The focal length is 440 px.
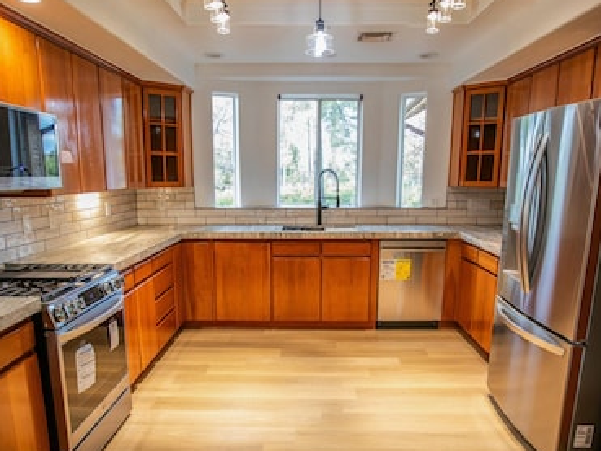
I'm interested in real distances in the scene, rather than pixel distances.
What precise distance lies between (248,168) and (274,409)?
2.68 metres

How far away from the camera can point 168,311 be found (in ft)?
12.0

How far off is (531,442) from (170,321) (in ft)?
9.02

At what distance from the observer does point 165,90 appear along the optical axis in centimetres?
421

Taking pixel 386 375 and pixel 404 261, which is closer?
pixel 386 375

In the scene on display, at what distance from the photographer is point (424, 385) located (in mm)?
3004

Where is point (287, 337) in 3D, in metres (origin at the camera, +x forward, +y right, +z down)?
(3.93, -0.12, 1.03)

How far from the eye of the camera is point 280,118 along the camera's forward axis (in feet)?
15.5

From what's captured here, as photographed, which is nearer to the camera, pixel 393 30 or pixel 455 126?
pixel 393 30

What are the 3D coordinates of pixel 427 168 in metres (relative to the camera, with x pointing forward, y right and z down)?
(4.60, 1.28, -0.55)

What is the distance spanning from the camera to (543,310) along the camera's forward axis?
2207mm

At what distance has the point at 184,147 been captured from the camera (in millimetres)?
4382

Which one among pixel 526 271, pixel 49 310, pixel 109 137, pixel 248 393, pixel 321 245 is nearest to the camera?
pixel 49 310

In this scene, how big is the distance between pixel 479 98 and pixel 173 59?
2716 mm

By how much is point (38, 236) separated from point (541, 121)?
120 inches

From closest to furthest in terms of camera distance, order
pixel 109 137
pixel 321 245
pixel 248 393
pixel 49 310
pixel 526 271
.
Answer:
pixel 49 310
pixel 526 271
pixel 248 393
pixel 109 137
pixel 321 245

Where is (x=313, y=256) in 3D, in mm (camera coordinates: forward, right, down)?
(4063, 117, 300)

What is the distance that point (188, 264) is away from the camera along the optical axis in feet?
13.4

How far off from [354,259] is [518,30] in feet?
6.89

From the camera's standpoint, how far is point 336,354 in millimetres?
3556

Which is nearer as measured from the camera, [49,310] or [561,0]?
[49,310]

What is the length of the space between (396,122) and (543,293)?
2.81 m

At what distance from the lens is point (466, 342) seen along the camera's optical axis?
3791mm
